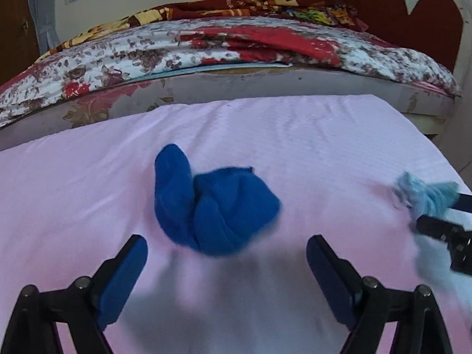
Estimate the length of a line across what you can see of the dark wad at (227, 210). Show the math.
Physical size ≈ 8.6 cm
Endpoints: (154, 188), (271, 224)
Size in the image = √((271 − 154)² + (224 − 188)²) = 122 px
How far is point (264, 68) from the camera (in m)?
0.351
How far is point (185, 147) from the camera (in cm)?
23.8
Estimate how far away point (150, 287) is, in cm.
13.3
